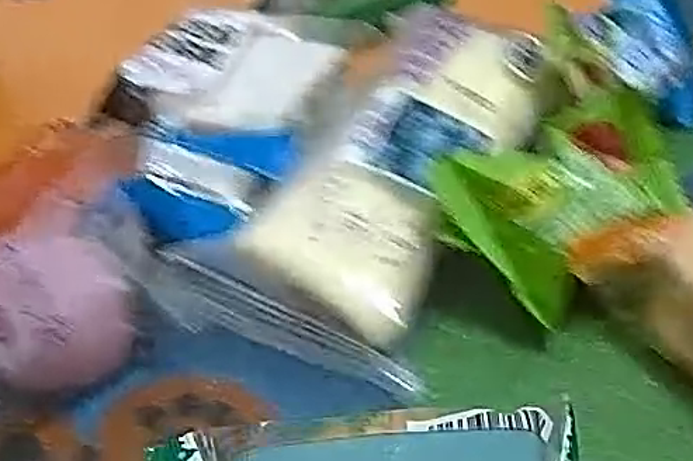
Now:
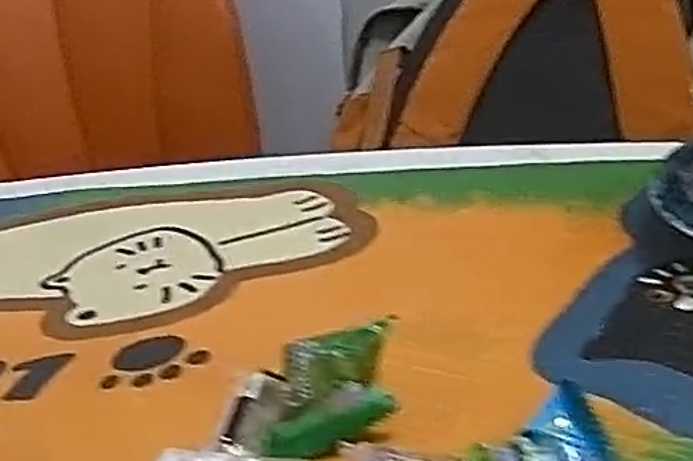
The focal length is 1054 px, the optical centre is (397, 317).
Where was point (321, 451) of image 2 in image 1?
[366, 24]
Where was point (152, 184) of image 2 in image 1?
out of view
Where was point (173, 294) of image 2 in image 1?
out of view
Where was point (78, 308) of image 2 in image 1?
out of view
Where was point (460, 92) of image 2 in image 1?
out of view
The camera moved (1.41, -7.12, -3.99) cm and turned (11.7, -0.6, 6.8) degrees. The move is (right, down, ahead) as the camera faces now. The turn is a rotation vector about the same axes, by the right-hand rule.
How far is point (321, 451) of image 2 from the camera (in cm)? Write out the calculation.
Same point in image 1: (366, 24)
Lens distortion: too large to triangulate
Estimated depth ~ 39.7 cm
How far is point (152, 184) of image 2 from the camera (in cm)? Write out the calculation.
Same point in image 1: out of view, so can't triangulate
Estimated depth ~ 71.3 cm
